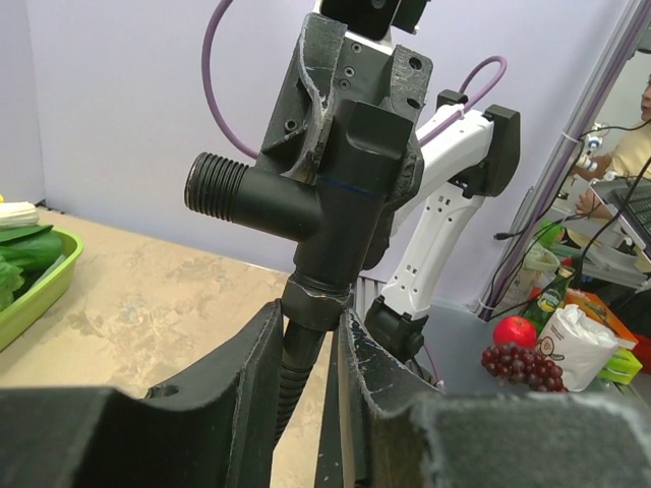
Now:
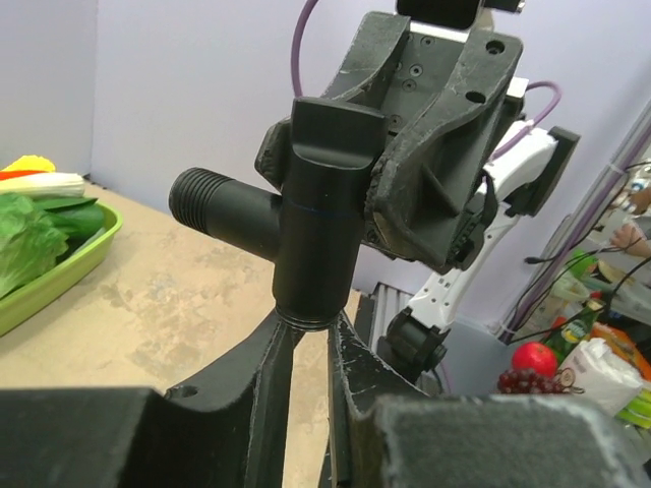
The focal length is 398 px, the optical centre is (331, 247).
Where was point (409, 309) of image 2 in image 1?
[382, 297]
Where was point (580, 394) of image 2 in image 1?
[561, 362]
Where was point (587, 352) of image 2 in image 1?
[563, 319]
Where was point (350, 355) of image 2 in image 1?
on the gripper
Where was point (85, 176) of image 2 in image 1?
[40, 202]
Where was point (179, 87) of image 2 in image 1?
[127, 101]
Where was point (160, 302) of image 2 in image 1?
[132, 324]
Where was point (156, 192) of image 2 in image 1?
[119, 211]
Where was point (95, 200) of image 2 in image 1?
[50, 227]
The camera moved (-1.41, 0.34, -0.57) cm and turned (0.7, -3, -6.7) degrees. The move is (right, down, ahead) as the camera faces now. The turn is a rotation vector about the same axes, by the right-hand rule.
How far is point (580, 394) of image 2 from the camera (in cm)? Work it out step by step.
In image 1: (561, 362)
Lens distortion: small
Without the rotation = (561, 362) rotated by (-0.7, 3, 6.7) degrees = (575, 399)
Parallax in x = 575 − 580 = -5 px, too small to triangulate
Depth ≈ 70.0 cm
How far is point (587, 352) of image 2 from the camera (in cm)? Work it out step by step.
In image 1: (563, 319)
Lens distortion: small
Without the rotation = (563, 319) rotated by (-0.7, 3, 6.7) degrees = (582, 355)
Parallax in x = 582 − 587 = -5 px, too small to triangulate
Depth ≈ 70.6 cm
